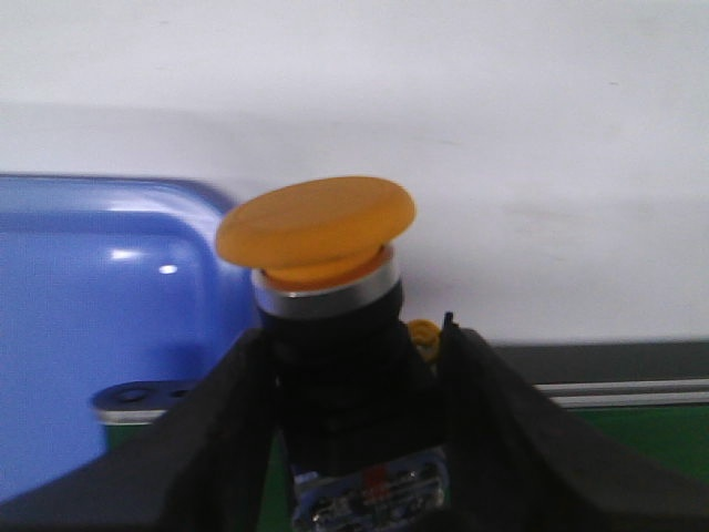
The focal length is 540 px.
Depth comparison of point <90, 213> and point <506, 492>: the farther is point <90, 213>.
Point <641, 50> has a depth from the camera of 26 centimeters.
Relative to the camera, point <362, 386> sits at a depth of 11 centimeters.
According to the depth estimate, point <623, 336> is 27 centimeters from the camera.
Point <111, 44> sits 23 centimeters from the camera.
